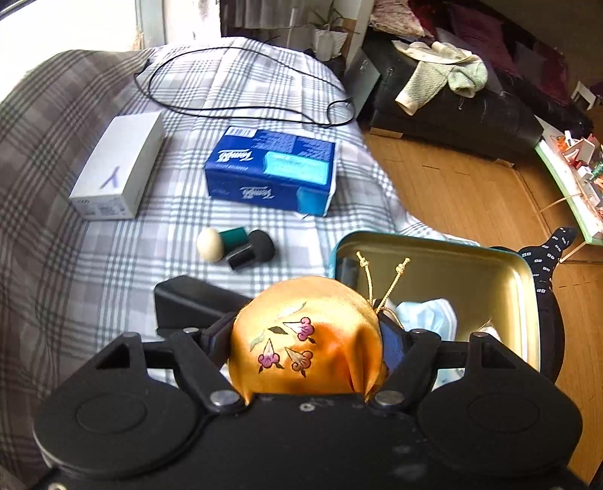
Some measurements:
- Depth of point [529, 295] from the viewer, in centimetres?
- Point [529, 295] has a depth from the camera of 30.9 centimetres.
- For this image, is the camera closer to point [268, 239] or not, when compared with point [285, 211]? (Y/N)
- Y.
- Estimate the distance between the camera and point [181, 317]. Report lengths in centimetres.
- Seen from the camera, point [181, 317] lies at a depth of 23.4 centimetres.
- depth from camera for point [288, 74]
Report lengths in centimetres.
- Looking through the camera, point [288, 74] is about 56.0 centimetres away.
- How far back from the lens is point [346, 113], in centimetres?
- Point [346, 113] appears at a camera distance of 51.6 centimetres.
- How far is point [415, 40] from me, looking through this camera, in centimetres?
- Point [415, 40] has a depth from the camera of 94.2 centimetres.
- Let me check the distance from point [288, 74] to point [346, 113]. Report lengths in centimetres.
- The 3D distance between point [288, 74] and point [346, 113] comes to 18.3 centimetres.
